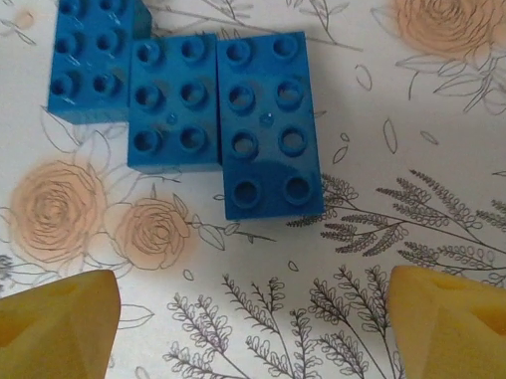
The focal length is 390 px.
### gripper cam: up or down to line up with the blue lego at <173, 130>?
up

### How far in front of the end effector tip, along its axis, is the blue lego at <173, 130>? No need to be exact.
around 5 centimeters

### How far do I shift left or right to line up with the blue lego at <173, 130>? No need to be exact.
3 centimeters to the left

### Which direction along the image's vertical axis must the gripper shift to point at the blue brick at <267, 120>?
up

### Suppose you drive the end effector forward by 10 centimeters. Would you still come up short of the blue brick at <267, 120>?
nope

